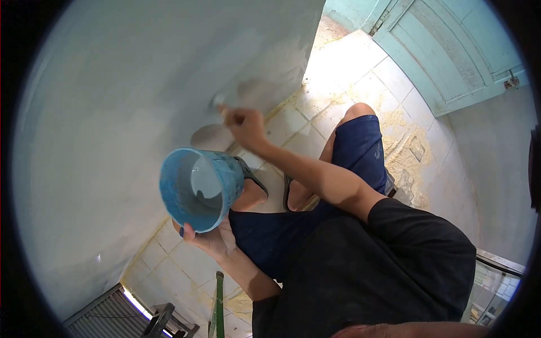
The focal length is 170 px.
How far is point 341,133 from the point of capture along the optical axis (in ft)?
1.717

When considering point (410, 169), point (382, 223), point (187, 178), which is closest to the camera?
point (382, 223)

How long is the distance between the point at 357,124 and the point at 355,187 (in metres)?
0.236

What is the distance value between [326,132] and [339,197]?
59.1 centimetres

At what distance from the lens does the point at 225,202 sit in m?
0.257

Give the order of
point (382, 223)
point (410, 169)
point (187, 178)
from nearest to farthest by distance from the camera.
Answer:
point (382, 223) < point (187, 178) < point (410, 169)

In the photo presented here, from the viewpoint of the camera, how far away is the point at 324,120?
2.906 ft

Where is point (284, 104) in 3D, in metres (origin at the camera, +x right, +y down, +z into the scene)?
(0.036, -0.348, 0.893)

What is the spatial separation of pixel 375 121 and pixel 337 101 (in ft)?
1.517

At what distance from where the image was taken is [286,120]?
2.925ft

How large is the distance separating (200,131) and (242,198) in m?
0.321

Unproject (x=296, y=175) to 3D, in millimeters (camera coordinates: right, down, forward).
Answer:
(42, 13, 387)

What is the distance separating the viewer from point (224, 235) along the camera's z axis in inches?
13.40

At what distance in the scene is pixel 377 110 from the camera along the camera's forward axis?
892mm

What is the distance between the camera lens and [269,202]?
0.886 metres

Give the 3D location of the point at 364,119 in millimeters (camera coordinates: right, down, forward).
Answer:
(270, -154, 474)

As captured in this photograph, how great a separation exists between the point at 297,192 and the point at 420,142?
0.948 m

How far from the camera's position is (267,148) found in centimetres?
37.6

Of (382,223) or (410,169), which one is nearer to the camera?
(382,223)

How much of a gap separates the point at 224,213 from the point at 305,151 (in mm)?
683

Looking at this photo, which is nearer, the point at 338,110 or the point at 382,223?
the point at 382,223

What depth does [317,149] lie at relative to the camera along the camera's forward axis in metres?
0.880
